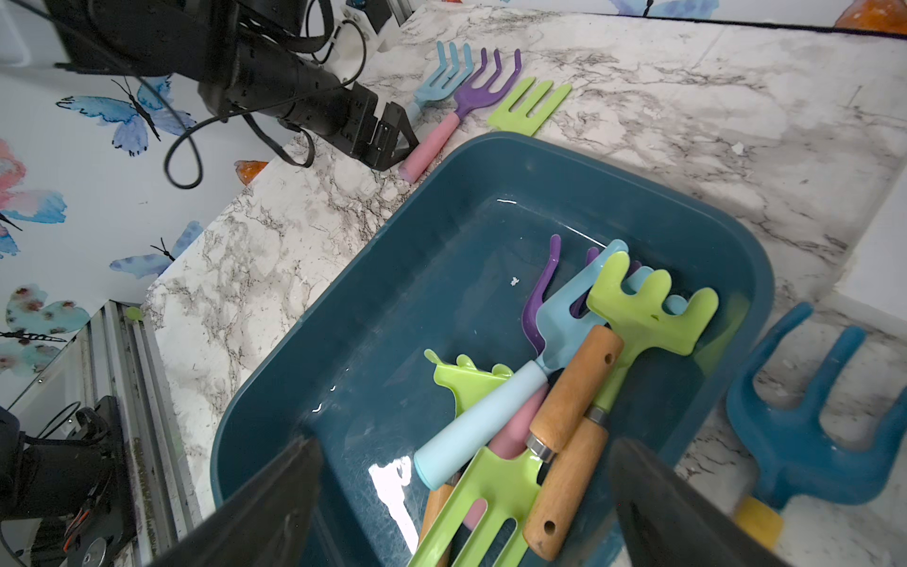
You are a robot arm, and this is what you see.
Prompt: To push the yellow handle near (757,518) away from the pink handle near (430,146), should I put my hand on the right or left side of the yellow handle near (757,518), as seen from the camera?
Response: left

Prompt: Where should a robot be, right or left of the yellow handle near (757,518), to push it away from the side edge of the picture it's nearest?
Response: right

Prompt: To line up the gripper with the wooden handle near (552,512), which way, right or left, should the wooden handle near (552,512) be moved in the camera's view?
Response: left

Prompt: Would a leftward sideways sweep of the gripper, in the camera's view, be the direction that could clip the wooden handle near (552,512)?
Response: no

